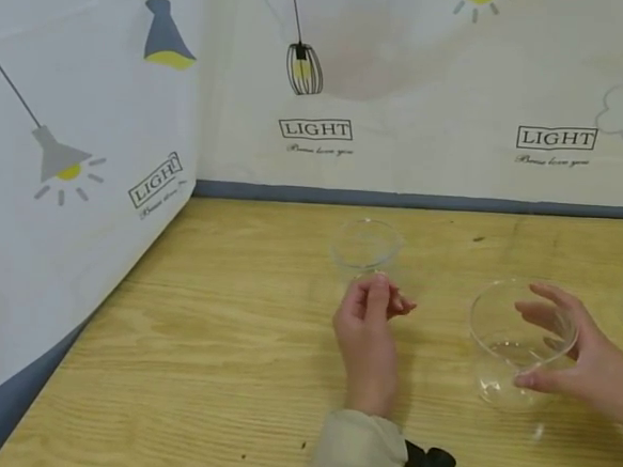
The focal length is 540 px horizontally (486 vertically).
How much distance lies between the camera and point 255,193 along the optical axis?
0.782 metres

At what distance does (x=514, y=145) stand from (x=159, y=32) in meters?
0.423

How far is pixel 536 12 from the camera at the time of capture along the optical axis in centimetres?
48.9

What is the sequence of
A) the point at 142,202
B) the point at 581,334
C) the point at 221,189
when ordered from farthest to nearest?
the point at 221,189 > the point at 142,202 > the point at 581,334

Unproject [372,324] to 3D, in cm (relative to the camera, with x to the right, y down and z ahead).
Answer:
(5.7, 9.1, 49.4)

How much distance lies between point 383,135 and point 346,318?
0.267 meters

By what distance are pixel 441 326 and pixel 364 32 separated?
14.26 inches

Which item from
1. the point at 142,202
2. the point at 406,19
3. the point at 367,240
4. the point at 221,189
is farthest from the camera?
the point at 221,189

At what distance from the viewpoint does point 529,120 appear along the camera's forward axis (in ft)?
1.922

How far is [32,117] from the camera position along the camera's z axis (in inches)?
21.46

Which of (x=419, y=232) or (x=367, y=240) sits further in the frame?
(x=419, y=232)

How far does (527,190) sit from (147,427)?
517 millimetres

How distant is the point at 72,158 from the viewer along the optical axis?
59.2 centimetres

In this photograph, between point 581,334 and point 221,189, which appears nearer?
point 581,334

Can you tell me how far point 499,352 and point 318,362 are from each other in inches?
7.44

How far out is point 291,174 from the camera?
2.386 ft

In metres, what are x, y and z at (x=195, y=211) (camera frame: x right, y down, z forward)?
(-0.165, -0.037, 0.807)

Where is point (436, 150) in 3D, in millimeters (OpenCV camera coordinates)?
(155, -114, 646)

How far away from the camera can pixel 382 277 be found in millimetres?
513

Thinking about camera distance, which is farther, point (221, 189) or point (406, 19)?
point (221, 189)

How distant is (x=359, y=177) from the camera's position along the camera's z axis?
2.310 ft

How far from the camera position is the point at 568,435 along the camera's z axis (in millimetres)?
483

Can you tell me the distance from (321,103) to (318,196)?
0.166 metres
